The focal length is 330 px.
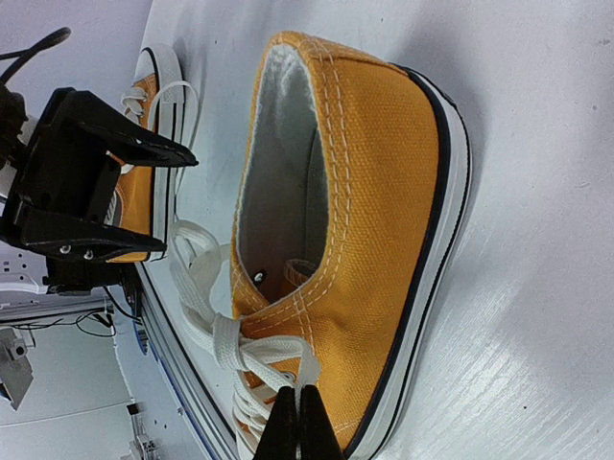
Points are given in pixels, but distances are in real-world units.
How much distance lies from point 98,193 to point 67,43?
46.0 centimetres

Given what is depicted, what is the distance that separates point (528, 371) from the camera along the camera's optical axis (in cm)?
9.5

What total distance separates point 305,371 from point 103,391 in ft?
6.215

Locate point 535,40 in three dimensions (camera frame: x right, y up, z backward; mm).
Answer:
(84, 68, -83)

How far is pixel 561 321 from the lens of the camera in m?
0.086

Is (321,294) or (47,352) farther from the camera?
(47,352)

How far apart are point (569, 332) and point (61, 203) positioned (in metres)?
0.259

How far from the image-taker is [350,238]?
0.088m

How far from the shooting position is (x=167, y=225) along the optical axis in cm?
33.5

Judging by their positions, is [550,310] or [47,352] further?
[47,352]

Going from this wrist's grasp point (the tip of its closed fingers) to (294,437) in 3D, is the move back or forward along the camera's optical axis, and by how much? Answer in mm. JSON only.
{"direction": "back", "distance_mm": 23}

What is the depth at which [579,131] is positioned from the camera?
7.8 centimetres

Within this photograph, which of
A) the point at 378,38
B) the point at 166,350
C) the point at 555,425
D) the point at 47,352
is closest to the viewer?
the point at 555,425

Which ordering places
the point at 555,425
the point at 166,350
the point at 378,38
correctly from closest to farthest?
1. the point at 555,425
2. the point at 378,38
3. the point at 166,350

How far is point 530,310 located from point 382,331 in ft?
0.182

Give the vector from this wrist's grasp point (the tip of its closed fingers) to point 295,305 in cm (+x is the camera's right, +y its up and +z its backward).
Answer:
(-0.4, 2.6, -1.4)

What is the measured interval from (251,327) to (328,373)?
0.034 metres

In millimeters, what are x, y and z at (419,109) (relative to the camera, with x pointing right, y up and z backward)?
(32, 33, -81)

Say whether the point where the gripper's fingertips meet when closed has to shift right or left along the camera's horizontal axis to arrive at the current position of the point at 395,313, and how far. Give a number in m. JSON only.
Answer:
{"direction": "right", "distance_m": 0.029}

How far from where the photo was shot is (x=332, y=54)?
0.070m

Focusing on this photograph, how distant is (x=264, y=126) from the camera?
3.81 inches

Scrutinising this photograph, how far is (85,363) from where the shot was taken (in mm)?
1306

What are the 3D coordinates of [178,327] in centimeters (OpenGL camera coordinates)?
(-14.5, -11.6, -36.7)

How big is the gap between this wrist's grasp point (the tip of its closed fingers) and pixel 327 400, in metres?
0.035

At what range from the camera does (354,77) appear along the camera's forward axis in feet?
0.235

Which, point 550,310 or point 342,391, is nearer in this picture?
point 550,310

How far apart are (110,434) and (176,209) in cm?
197.6
